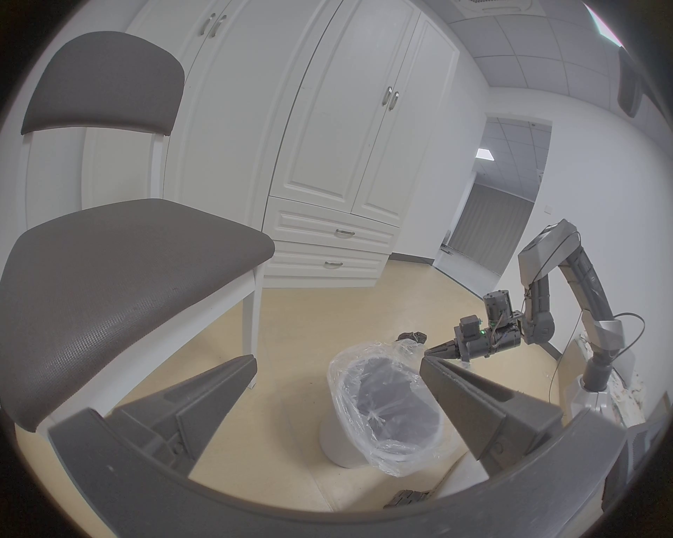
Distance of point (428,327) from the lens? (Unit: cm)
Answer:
About 99.2 centimeters.
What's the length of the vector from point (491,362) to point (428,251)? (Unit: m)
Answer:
About 1.747 meters.
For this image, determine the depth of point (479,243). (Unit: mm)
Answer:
About 4642 millimeters.
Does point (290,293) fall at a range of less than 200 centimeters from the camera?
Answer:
Yes.
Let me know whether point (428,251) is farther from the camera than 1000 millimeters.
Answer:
Yes.
